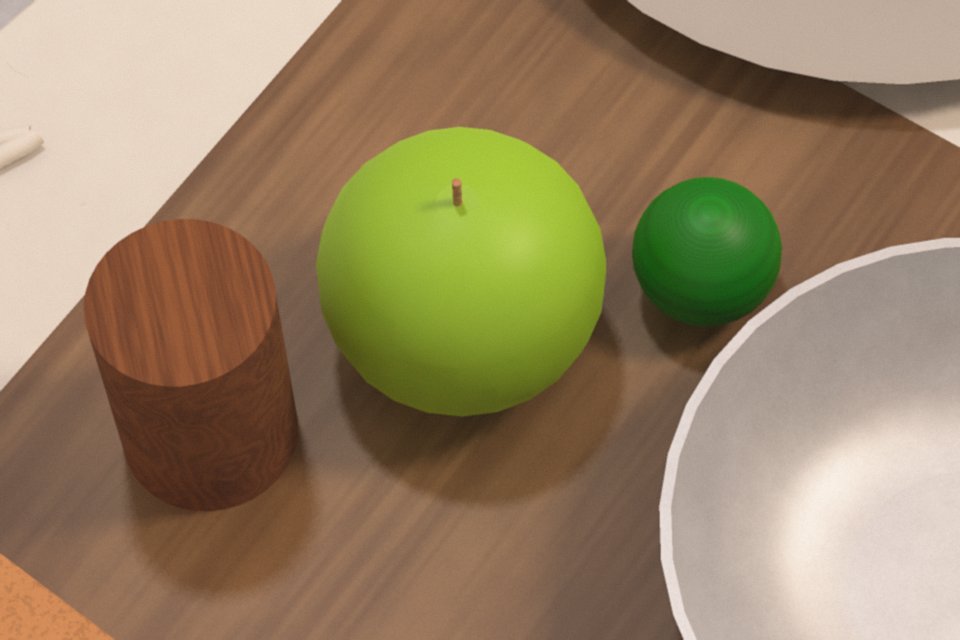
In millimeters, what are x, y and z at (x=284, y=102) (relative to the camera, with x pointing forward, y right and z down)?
(847, -60, -66)

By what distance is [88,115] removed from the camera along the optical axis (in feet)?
2.78

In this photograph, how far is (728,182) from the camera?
787 mm

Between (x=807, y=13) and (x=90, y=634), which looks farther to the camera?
(x=807, y=13)

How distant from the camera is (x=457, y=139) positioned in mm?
758

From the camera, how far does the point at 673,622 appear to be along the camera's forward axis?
0.76 m

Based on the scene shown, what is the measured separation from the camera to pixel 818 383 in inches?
30.52

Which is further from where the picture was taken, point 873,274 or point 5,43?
point 5,43

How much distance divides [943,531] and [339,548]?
0.17 meters

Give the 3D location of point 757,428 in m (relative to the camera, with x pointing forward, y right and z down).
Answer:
(0.766, 0.077, 0.030)

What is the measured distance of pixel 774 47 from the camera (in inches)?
32.76

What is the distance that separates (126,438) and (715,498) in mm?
162

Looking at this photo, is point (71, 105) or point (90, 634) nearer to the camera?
point (90, 634)

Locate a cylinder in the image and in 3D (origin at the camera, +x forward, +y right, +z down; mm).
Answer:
(193, 363), at (717, -74, 11)

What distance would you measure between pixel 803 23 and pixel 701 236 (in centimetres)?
10.2

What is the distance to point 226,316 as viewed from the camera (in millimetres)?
724

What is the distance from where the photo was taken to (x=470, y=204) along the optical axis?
0.74m

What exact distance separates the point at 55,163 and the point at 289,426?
12.5 cm
